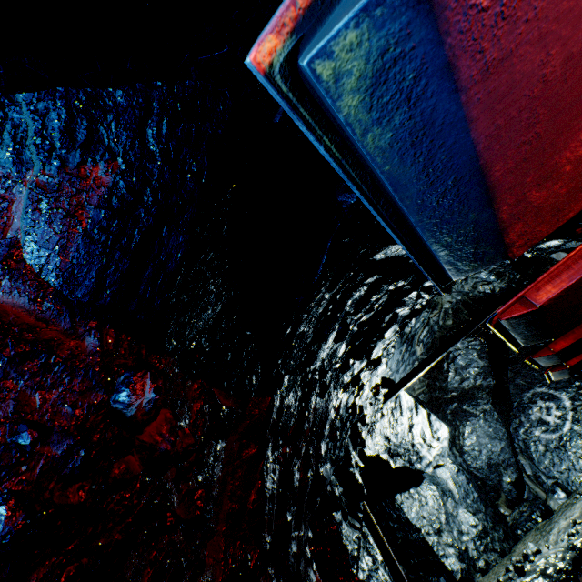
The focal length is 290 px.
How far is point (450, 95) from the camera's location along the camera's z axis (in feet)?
2.86

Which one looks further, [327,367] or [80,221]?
[327,367]

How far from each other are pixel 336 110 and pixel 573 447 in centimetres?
1438

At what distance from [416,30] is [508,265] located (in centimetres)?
1024

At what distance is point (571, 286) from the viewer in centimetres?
247

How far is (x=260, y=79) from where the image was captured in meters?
0.78

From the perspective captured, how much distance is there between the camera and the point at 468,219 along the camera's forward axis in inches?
53.5

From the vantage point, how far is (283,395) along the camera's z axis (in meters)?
3.06

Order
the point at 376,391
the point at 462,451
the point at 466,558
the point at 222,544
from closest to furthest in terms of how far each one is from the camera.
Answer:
the point at 222,544 < the point at 376,391 < the point at 466,558 < the point at 462,451

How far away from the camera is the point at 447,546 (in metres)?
9.07

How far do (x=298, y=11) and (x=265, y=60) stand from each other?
0.44 feet

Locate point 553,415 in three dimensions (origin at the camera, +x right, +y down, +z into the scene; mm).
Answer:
(9699, 4589, 10758)

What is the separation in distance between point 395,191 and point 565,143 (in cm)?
72

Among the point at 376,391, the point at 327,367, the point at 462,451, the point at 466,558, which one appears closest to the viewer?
the point at 327,367

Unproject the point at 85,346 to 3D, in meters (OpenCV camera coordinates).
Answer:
(-0.97, 0.26, 1.38)

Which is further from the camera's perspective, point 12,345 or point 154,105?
point 154,105

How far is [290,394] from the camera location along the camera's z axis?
3.17 meters

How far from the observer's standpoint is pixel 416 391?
13.5 meters

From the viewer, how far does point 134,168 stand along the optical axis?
138 cm

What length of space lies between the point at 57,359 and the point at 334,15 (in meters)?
1.61

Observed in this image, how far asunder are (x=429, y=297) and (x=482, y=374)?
35.6 feet

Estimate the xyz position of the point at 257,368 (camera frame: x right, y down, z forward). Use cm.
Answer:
(-32, 76, 285)

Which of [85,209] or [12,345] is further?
[85,209]
